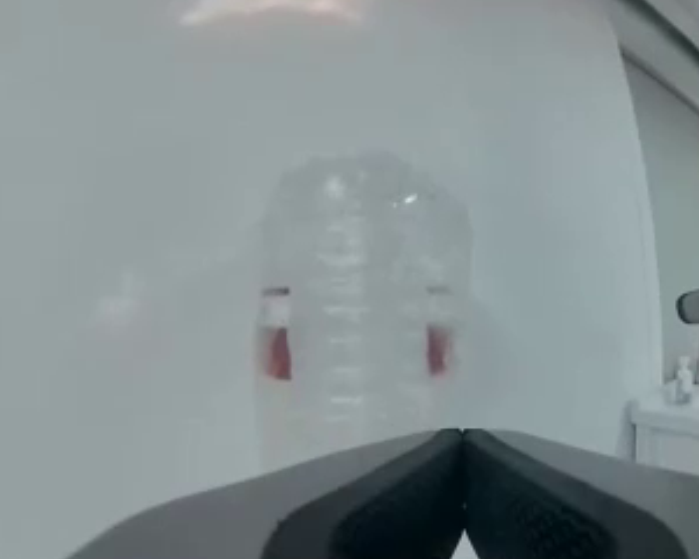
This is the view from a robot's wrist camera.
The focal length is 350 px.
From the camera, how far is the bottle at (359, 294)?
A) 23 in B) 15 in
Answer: B) 15 in
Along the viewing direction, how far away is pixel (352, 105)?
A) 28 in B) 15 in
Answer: A) 28 in
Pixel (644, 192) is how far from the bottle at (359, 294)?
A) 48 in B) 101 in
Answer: A) 48 in
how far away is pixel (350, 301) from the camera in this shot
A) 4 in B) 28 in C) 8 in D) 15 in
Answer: D) 15 in
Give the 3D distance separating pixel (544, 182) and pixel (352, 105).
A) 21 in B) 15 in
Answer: A) 21 in
